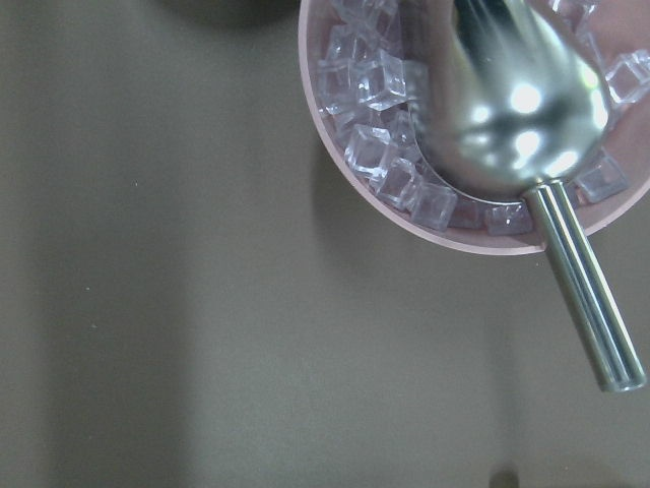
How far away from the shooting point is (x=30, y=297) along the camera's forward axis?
30.7cm

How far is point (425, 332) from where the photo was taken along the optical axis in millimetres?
328

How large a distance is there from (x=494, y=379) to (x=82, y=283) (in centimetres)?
28.9

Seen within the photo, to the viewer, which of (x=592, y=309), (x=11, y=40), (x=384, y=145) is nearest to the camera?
(x=592, y=309)

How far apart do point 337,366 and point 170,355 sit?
0.373ft

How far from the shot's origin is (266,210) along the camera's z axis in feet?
1.036

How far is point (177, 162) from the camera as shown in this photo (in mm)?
310

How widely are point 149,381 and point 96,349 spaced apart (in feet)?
0.134

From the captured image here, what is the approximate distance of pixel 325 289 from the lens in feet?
1.054

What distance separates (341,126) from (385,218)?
8.7cm

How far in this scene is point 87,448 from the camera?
314 mm

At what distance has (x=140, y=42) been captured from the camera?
30.5cm

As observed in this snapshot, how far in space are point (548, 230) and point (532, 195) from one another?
0.018 metres

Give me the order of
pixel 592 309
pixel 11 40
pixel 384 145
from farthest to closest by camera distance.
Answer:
pixel 11 40
pixel 384 145
pixel 592 309

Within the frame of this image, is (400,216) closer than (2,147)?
Yes

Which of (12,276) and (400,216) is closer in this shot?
(400,216)

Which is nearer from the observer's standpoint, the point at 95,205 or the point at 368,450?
the point at 95,205

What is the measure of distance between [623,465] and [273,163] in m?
0.335

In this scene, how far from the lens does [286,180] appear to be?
316 millimetres

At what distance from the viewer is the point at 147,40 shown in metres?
0.305

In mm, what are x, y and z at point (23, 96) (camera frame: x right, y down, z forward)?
(-194, -94, 301)

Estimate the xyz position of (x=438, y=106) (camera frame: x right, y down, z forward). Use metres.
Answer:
(0.057, -0.070, 0.240)

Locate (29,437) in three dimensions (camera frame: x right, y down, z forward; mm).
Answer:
(-197, 130, 311)
